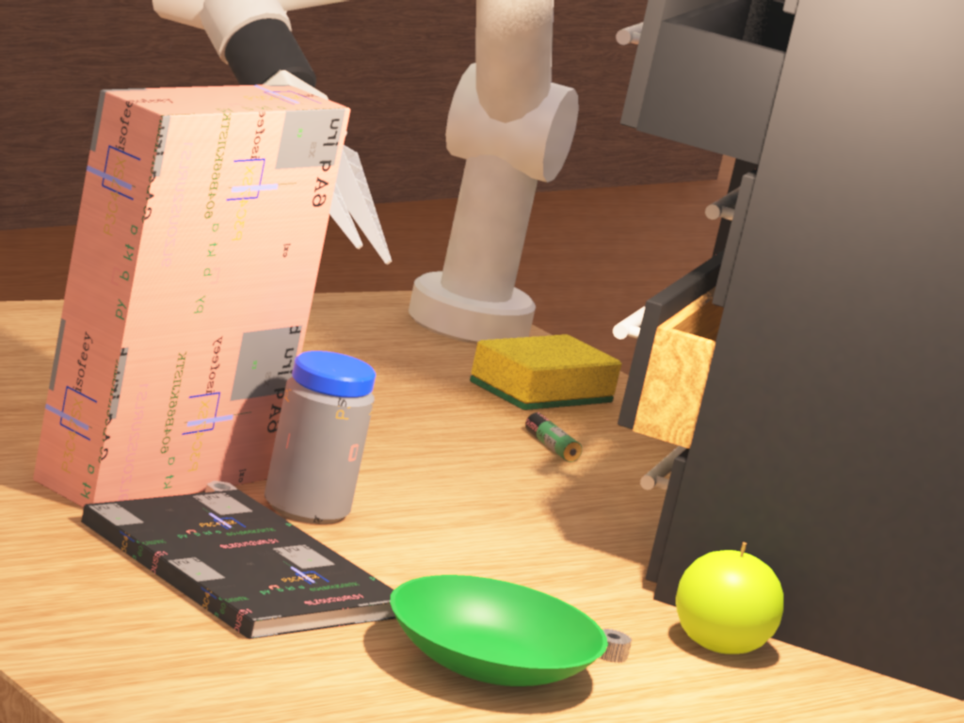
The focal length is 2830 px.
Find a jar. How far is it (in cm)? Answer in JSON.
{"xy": [320, 437], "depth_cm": 201.3}
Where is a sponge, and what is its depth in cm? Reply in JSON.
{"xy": [545, 372], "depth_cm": 239.9}
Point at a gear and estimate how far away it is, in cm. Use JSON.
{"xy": [617, 646], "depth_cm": 190.4}
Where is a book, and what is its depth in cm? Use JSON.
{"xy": [242, 562], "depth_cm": 190.2}
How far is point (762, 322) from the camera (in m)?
1.97
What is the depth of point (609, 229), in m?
6.90
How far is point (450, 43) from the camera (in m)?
6.66
